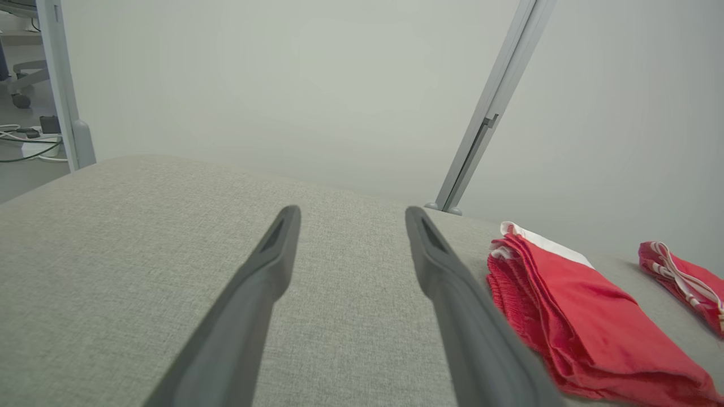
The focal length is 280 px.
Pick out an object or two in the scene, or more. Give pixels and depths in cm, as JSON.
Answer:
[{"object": "stacked red garment", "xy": [570, 313], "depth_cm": 21.9}]

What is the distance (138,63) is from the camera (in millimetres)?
650

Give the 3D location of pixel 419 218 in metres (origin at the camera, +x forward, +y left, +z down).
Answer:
(0.097, -0.021, 0.008)

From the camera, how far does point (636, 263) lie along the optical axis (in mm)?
466

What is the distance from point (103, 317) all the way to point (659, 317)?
0.570 meters

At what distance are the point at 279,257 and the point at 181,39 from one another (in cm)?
76.4

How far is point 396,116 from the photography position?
0.669 m

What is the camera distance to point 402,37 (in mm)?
591

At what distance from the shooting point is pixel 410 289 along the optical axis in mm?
269

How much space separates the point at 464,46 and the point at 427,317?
0.580 metres

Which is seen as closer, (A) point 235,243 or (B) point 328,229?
(A) point 235,243

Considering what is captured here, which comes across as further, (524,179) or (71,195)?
(524,179)

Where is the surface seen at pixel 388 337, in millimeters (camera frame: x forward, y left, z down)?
(219, -23, 114)

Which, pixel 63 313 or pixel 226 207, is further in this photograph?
pixel 226 207

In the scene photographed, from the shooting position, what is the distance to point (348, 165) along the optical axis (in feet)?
2.413

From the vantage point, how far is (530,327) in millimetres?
235

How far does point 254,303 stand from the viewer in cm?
6.6
